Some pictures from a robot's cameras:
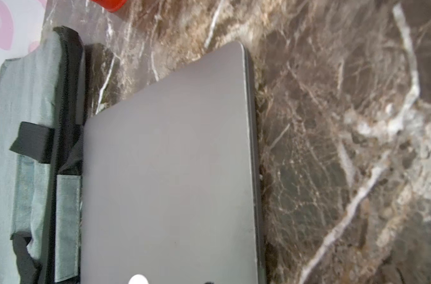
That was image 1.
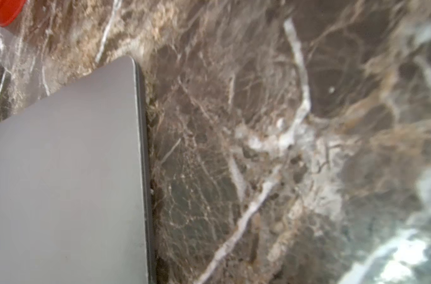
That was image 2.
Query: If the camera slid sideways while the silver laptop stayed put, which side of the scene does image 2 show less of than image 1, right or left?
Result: left
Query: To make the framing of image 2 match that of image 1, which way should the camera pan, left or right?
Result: left
